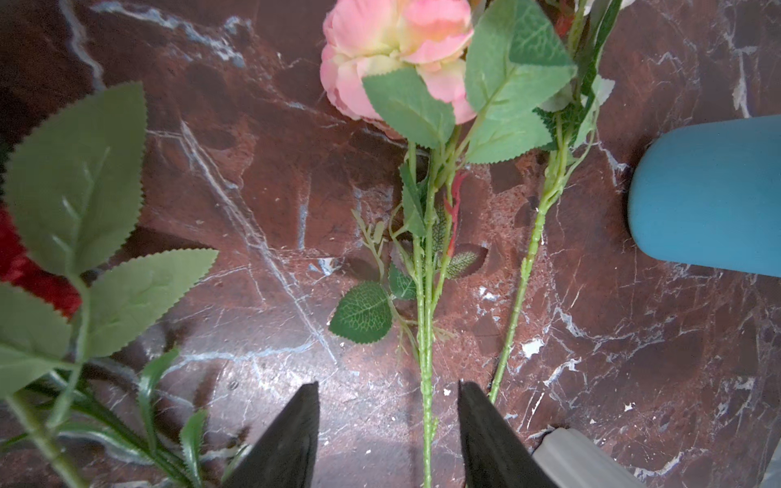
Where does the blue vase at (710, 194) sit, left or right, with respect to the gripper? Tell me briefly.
Right, judging by the image.

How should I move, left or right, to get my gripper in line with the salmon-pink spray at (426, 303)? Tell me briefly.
Looks like right.

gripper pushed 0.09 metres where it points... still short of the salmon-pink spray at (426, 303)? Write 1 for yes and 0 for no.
0

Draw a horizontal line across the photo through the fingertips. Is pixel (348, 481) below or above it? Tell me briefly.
In the photo, pixel (348, 481) is below the fingertips.

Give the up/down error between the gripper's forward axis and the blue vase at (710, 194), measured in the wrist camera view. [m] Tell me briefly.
0.035 metres up relative to the gripper axis.

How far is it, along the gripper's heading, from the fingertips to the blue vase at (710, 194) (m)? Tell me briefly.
Approximately 0.106 metres.

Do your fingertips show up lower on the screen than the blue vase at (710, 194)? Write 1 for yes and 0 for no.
1.

